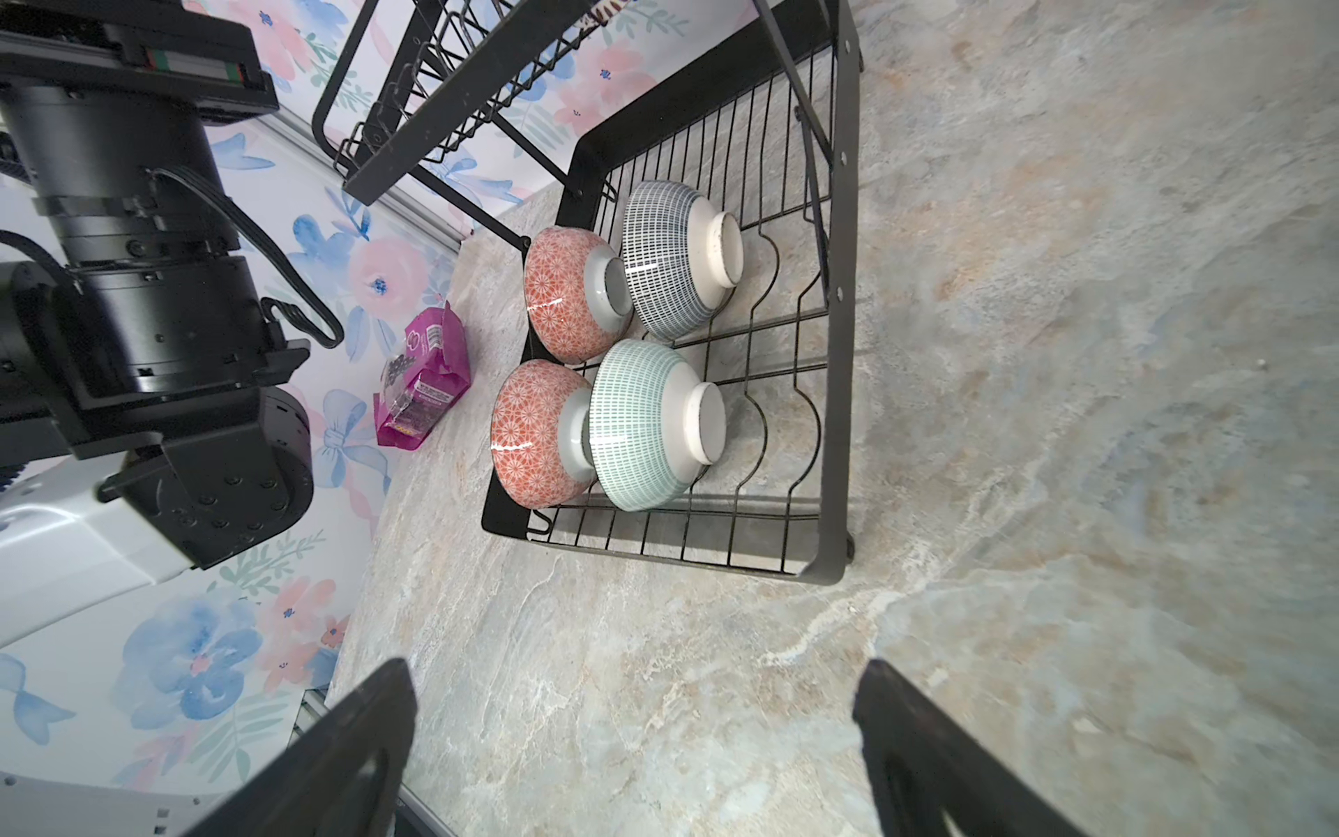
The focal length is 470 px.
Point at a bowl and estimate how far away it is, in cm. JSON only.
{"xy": [657, 413], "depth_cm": 28.8}
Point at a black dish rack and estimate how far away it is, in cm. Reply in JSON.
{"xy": [746, 129], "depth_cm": 45.2}
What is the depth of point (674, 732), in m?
0.32
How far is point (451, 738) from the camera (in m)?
0.45
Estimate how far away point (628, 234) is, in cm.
33.0
